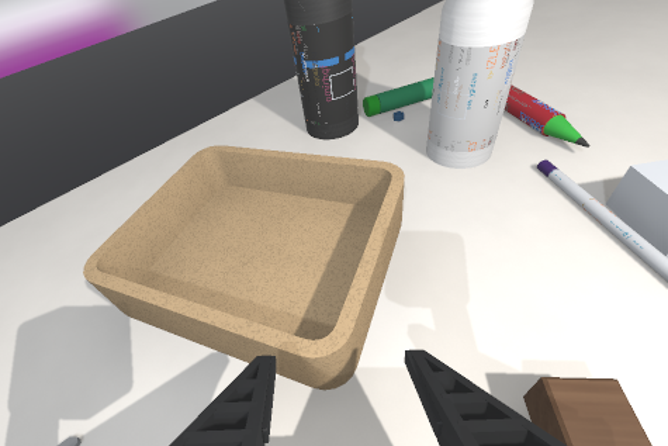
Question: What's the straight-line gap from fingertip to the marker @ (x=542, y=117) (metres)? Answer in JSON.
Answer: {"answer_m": 0.258}

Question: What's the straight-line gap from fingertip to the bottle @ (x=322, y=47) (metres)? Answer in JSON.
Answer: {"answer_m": 0.232}

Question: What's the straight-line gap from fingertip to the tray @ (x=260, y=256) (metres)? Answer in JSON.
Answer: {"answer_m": 0.117}

